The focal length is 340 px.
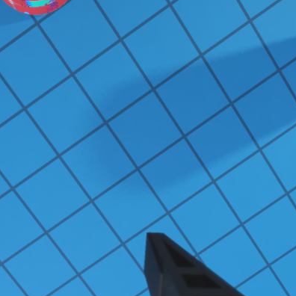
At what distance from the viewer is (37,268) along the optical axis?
276mm

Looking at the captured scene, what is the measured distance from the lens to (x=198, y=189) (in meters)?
0.300

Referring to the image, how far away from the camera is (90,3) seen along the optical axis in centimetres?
26.2

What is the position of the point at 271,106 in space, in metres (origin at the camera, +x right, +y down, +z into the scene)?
(0.100, -0.034, 0.305)

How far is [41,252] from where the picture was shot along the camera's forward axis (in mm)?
275

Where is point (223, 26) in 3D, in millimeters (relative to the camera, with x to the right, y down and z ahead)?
(58, -97, 288)

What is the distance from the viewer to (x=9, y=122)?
0.844 ft

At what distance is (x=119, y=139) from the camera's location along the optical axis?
0.916ft

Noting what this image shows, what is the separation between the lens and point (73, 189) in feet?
0.903

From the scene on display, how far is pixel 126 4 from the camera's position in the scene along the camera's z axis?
0.268m

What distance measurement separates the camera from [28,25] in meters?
0.253
